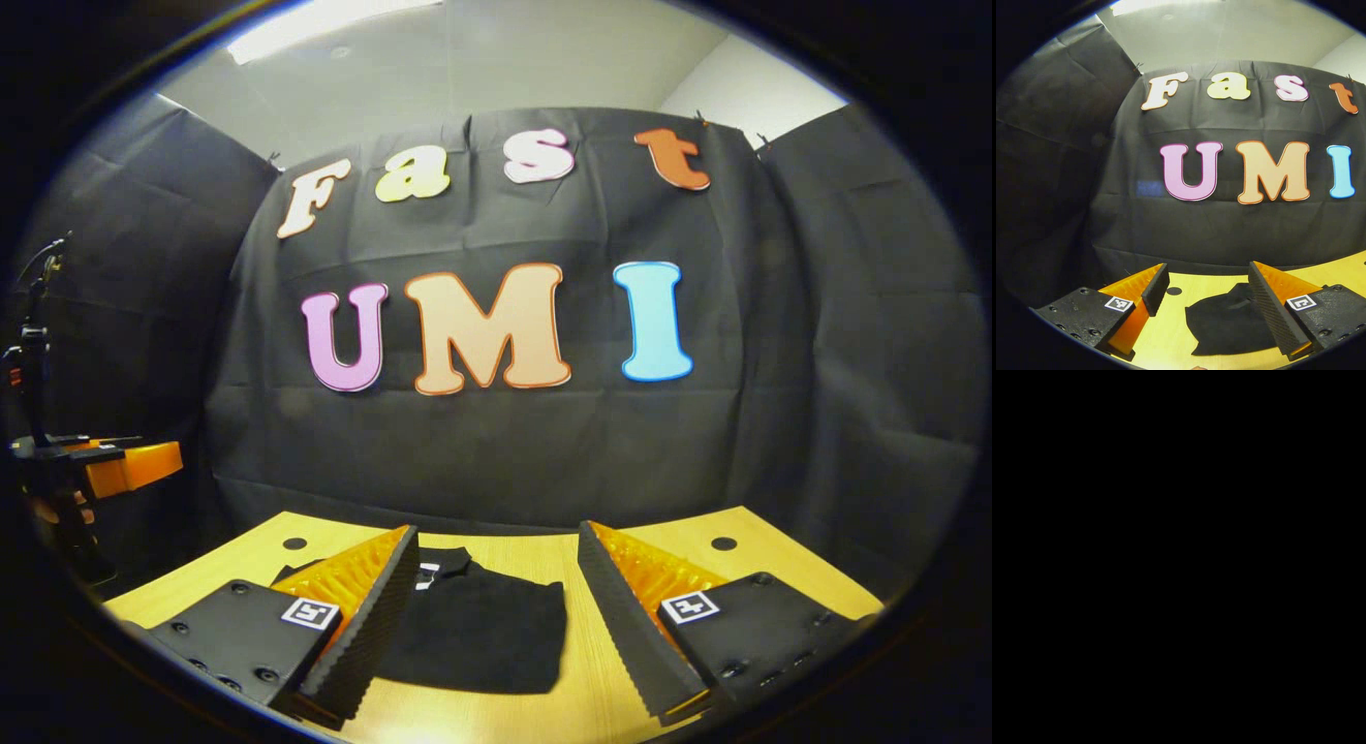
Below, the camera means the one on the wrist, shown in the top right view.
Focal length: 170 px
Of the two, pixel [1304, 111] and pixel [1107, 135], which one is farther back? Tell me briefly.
Looks like pixel [1107, 135].
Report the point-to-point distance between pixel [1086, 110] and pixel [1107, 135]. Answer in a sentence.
That's roughly 24.3 centimetres.
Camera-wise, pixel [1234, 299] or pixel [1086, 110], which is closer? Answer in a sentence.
Pixel [1234, 299] is in front.
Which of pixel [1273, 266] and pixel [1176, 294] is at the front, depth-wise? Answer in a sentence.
Pixel [1176, 294] is closer to the camera.
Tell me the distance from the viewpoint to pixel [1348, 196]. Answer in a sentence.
That's 43.7 centimetres.
